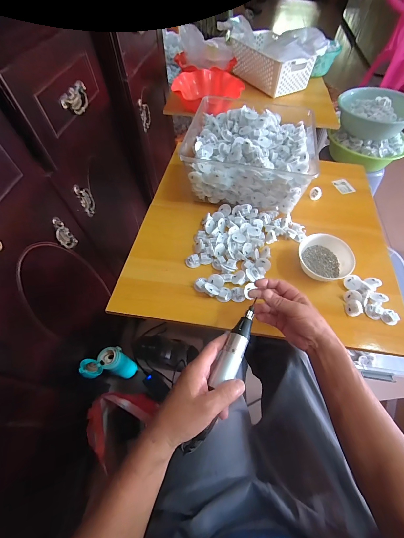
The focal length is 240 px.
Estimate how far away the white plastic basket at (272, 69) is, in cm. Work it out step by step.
Edges: (230, 42), (307, 85)
Physical size ≈ 33.4 cm
Size in the image = √((307 - 230)² + (85 - 42)²) = 88 px
Depth = focal length × physical size / size in the image = 240 × 33.4 / 88 = 91.1 cm
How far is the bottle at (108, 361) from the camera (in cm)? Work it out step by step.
Edges: (79, 366), (137, 366)
Physical size ≈ 18.6 cm
Size in the image = 137 - 79 = 58 px
Depth = focal length × physical size / size in the image = 240 × 18.6 / 58 = 77.0 cm
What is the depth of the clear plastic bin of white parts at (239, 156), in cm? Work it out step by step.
Edges: (178, 155), (317, 155)
Physical size ≈ 37.7 cm
Size in the image = 317 - 178 = 139 px
Depth = focal length × physical size / size in the image = 240 × 37.7 / 139 = 65.1 cm
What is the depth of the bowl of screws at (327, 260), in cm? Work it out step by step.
Edges: (298, 257), (355, 257)
Physical size ≈ 12.6 cm
Size in the image = 355 - 298 = 57 px
Depth = focal length × physical size / size in the image = 240 × 12.6 / 57 = 53.1 cm
